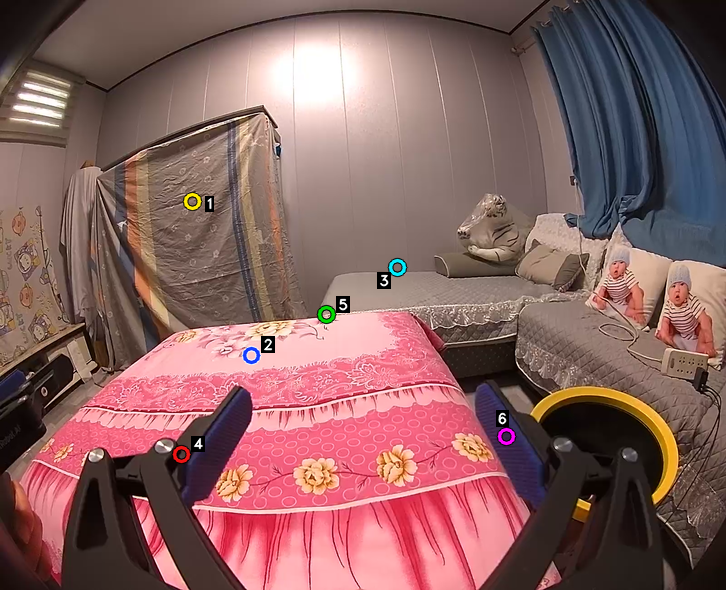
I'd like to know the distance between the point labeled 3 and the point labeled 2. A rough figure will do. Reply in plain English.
It comes to 1.7 meters.

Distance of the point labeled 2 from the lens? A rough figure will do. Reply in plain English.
Somewhere near 0.6 meters.

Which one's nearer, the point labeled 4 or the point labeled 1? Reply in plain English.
The point labeled 4 sits closer.

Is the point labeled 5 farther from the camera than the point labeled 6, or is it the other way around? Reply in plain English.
Farther: the point labeled 5

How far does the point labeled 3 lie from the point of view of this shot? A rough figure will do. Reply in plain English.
Its depth is about 2.1 meters.

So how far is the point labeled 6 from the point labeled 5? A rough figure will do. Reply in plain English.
I'd say 1.2 meters.

